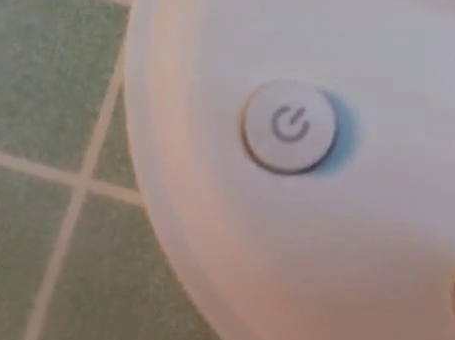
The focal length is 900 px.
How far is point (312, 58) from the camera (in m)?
0.15
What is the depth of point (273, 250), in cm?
14.6
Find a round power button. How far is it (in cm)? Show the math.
Location: (287, 120)
Opposite edges: (242, 127), (336, 127)
Apparent size = 336 − 242 = 94 px
True size ≈ 1.5 cm
Depth = focal length × true size ÷ apparent size = 900 × 1.5 ÷ 94 = 14.4 cm
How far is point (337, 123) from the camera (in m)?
0.15
